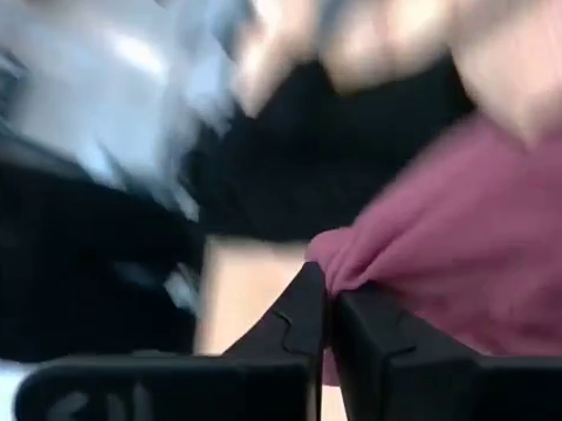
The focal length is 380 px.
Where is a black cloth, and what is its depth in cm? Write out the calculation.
Pixel: (285, 177)
Endpoints: (204, 226), (450, 59)
Size in the image = √((450 - 204)² + (226 - 59)²) = 297 px
True size ≈ 22.2 cm
Depth = focal length · true size / size in the image = 380 · 22.2 / 297 = 28.4 cm
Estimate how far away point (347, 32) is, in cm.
31.0
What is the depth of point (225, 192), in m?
0.30
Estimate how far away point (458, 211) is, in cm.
11.4
